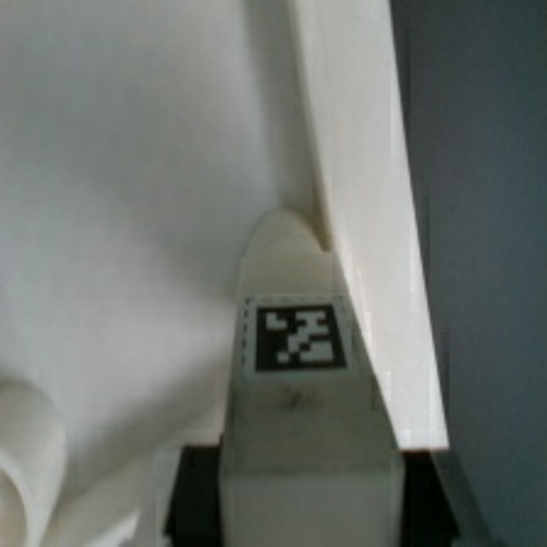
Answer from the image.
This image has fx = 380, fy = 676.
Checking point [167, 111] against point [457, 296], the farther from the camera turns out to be point [457, 296].
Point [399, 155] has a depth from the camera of 12.6 cm.
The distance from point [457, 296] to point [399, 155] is 6.3 cm.
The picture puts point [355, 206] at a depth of 12.9 cm.
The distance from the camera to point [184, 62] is 14.3 cm.
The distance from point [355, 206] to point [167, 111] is 7.3 cm.
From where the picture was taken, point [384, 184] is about 12.8 cm away.
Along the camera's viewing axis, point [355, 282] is 13.3 cm out.
